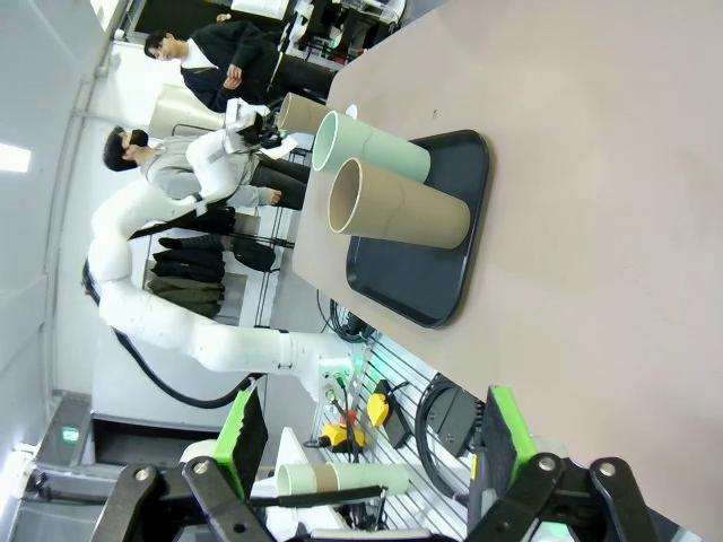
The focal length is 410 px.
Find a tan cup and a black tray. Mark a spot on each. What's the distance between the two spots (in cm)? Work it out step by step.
Tan cup: pixel (377, 203), depth ≈ 42.3 cm
Black tray: pixel (418, 281), depth ≈ 57.7 cm
Difference in the image plane ≈ 10.2 cm
Depth difference = 57.7 - 42.3 = 15.4 cm
Straight-line distance = sqrt(difference in the image plane^2 + depth difference^2) = sqrt(10.2^2 + 15.4^2) = 18.5 cm
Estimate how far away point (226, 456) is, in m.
0.10
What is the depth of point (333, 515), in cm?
86.5
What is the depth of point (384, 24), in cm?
271.1
